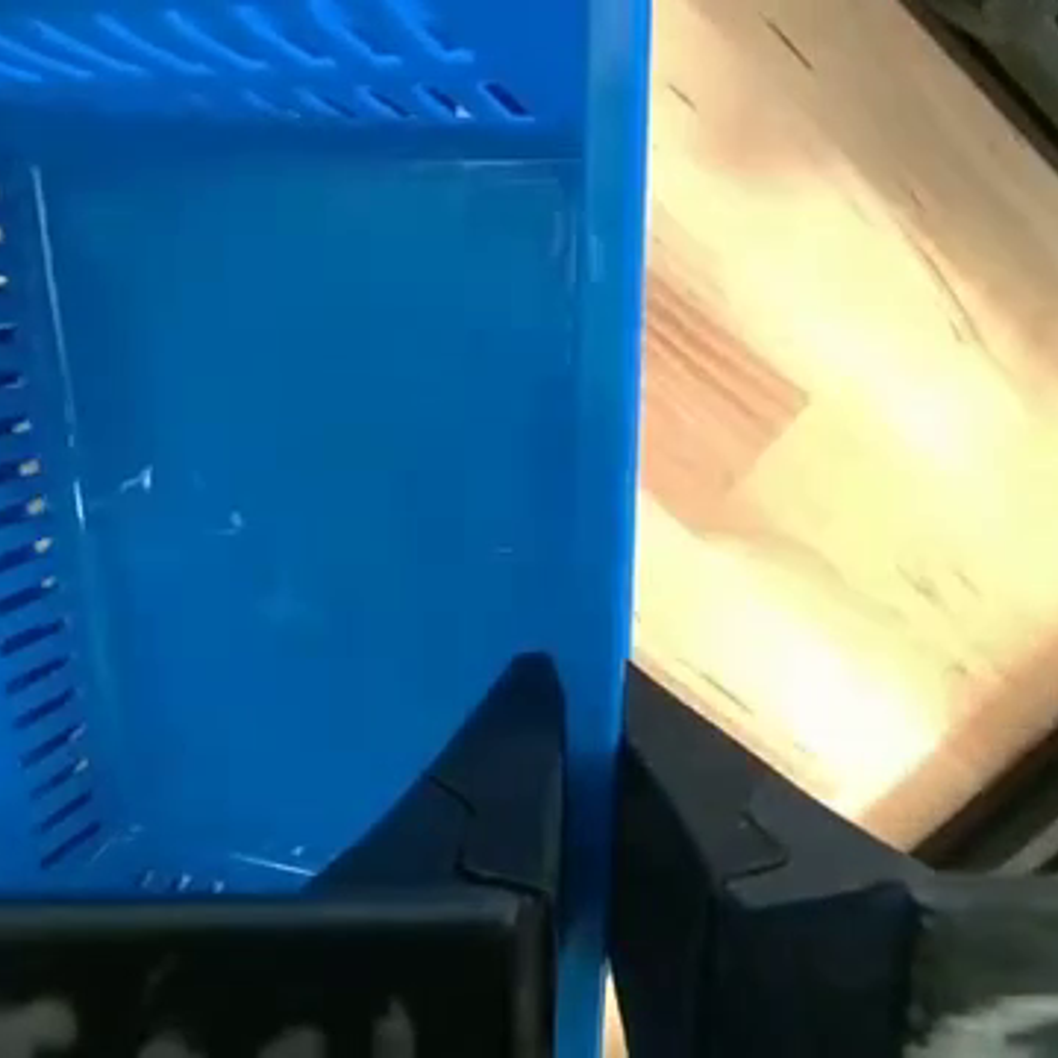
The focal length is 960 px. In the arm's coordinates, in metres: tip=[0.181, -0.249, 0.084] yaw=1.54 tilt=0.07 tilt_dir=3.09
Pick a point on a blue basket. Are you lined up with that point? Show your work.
Blue basket: pixel (107, 298)
Where the gripper would land: (535, 525)
Offset right in the picture ≈ -0.078 m
Offset up in the picture ≈ 0.041 m
Picture right, in the arm's axes = (cos(yaw), sin(yaw)) = (cos(1.54), sin(1.54)) = (0.031, 1.000)
Picture up, in the arm's axes = (-sin(yaw), cos(yaw)) = (-1.000, 0.031)
Move = offset right × picture right + offset up × picture up = -0.078 × (0.031, 1.000) + 0.041 × (-1.000, 0.031) = (-0.043, -0.077) m
Target = tip + move = (0.181, -0.249) + (-0.043, -0.077) = (0.138, -0.326) m
Length of the move = √((-0.043)² + (-0.077)²) = 0.088 m
Lined up (within 0.02 m)? 0.088 ≥ 0.02, so no
